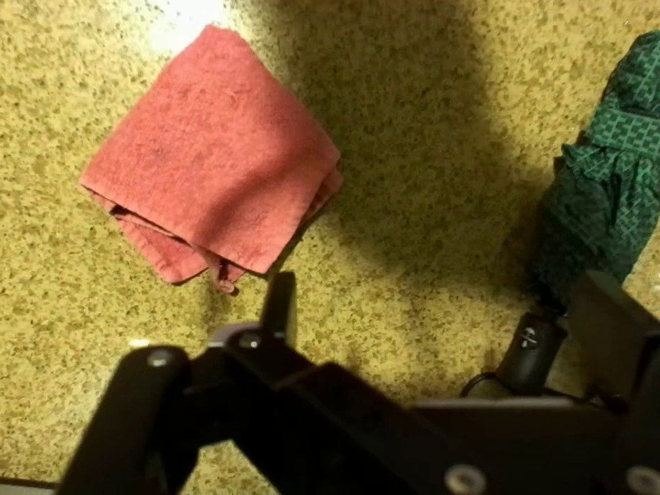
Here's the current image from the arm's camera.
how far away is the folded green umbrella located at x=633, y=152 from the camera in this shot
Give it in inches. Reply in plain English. Estimated at 14 inches.
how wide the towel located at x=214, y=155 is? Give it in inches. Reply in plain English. The towel located at x=214, y=155: about 6 inches.
